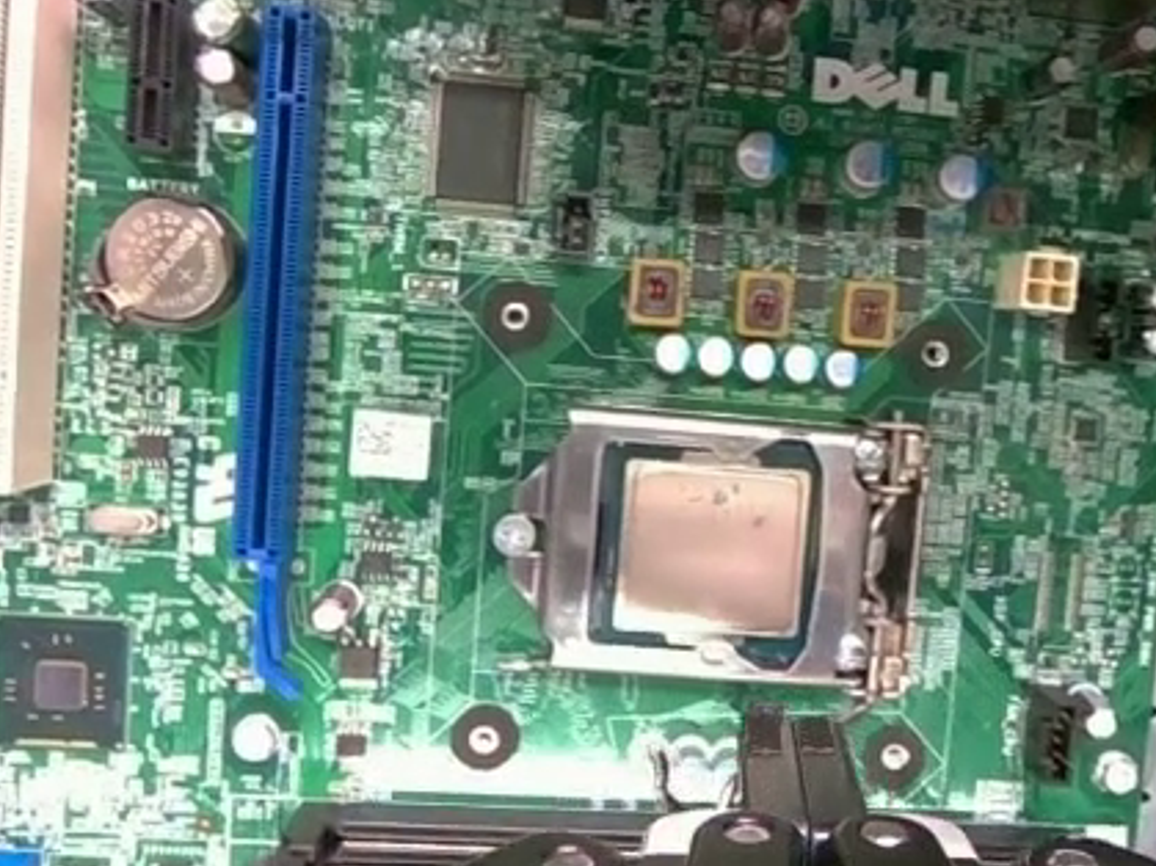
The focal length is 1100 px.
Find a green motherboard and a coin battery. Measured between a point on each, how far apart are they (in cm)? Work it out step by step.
Green motherboard: at (693, 147), depth ≈ 19.3 cm
Coin battery: at (161, 255), depth ≈ 17.8 cm
Difference in the image plane ≈ 8.9 cm
Depth difference = 19.3 − 17.8 = 1.5 cm
Total distance = √(difference in the image plane² + depth difference²) = √(8.9² + 1.5²) = 9.0 cm
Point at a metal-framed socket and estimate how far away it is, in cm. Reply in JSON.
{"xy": [586, 630], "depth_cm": 19.2}
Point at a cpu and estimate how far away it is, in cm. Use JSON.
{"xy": [710, 544], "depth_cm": 19.1}
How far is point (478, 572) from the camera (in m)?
0.194
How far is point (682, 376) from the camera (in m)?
0.195
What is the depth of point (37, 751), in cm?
18.7
